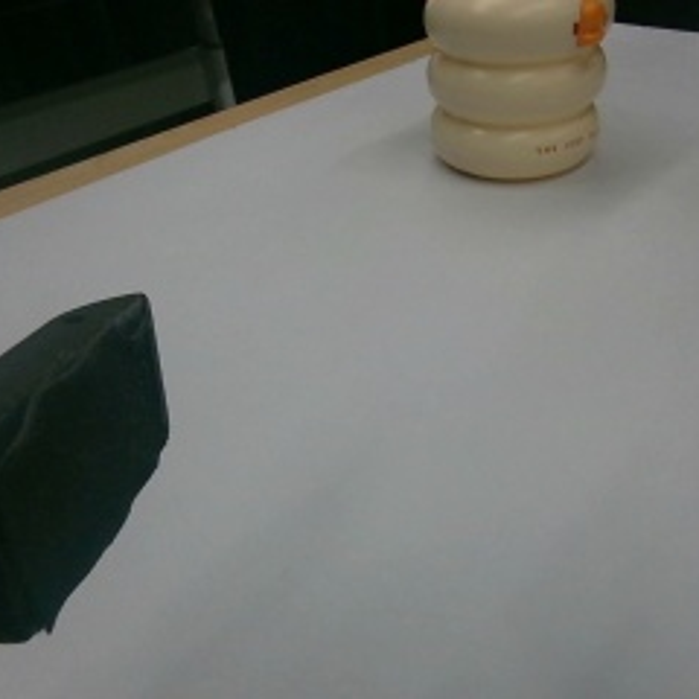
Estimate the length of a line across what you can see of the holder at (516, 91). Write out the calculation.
Physical span ≈ 9.5 cm
Edges: (429, 90), (598, 90)
Span in the image = 598 - 429 = 169 px
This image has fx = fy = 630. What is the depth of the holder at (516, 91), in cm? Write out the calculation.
Depth = focal length × physical span / span in the image = 630 × 9.5 / 169 = 35.4 cm
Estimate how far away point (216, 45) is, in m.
1.783
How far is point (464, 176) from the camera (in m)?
0.389
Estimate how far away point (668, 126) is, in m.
0.430
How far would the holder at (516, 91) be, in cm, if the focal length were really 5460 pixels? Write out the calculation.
Depth = focal length × physical span / span in the image = 5460 × 9.5 / 169 = 306.9 cm
